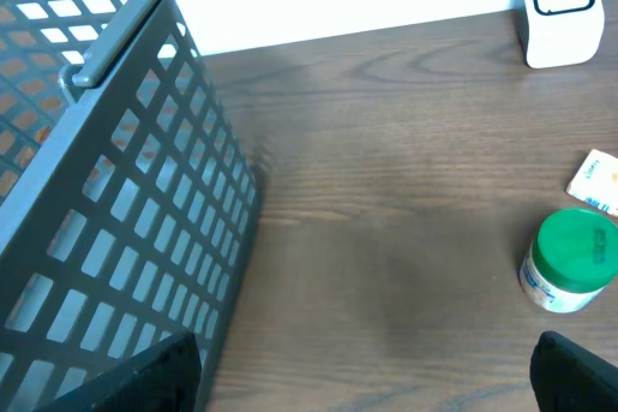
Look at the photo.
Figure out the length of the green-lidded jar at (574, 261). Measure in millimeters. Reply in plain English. That's around 97 mm.
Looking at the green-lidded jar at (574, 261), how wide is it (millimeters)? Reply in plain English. That'd be about 64 mm.
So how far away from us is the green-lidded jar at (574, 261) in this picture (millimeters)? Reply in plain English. I'd say 303 mm.
